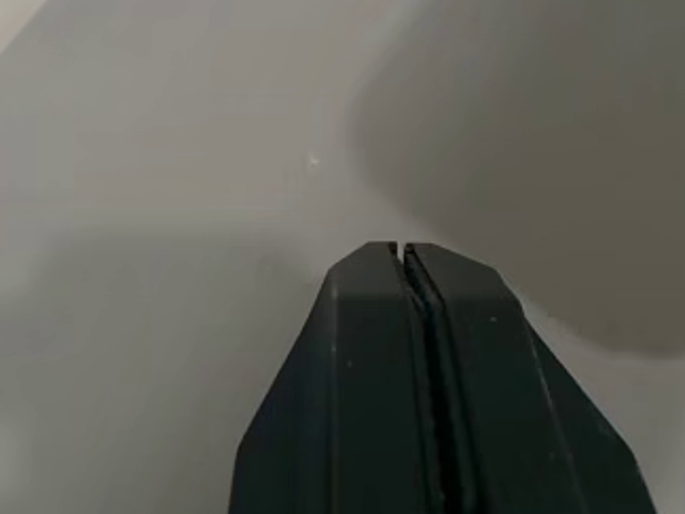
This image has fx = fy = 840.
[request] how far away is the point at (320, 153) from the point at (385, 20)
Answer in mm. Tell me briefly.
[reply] ~39 millimeters
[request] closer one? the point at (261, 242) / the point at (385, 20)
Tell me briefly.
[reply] Should be the point at (261, 242).
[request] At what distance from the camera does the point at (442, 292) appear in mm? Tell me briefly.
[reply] 77 millimeters or so.
